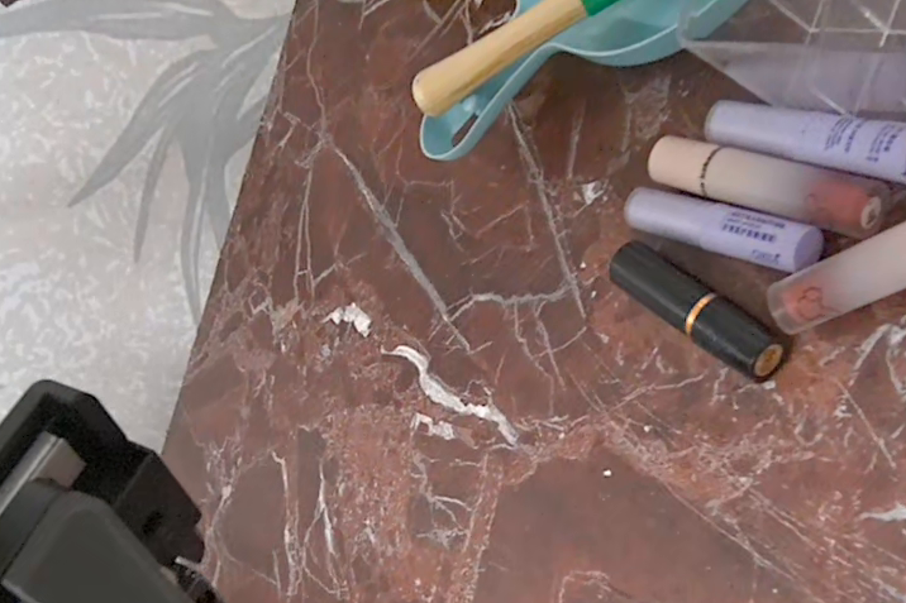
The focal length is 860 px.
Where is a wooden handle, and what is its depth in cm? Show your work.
Pixel: (558, 10)
Edges: (417, 101), (581, 0)
Span in the image = √((581 - 417)² + (101 - 0)²) = 193 px
Physical span ≈ 8.6 cm
Depth = focal length × physical span / span in the image = 860 × 8.6 / 193 = 38.3 cm
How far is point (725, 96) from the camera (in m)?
0.35
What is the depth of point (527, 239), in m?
0.43
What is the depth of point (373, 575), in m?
0.49
